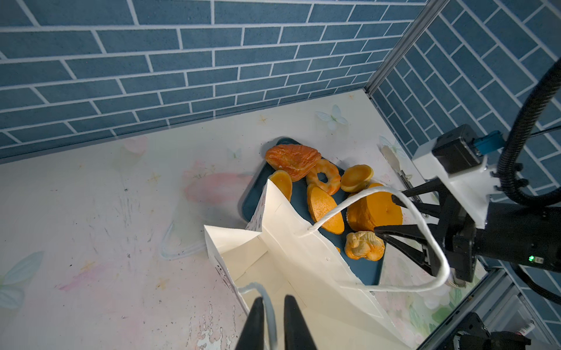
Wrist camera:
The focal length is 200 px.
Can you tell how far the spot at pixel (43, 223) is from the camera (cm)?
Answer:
38
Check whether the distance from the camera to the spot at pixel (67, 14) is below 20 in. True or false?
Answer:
True.
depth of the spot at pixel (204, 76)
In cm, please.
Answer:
45
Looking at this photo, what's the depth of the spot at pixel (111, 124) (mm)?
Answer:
452
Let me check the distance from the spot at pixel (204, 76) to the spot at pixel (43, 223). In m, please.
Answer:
0.42
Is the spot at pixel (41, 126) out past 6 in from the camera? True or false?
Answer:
True.
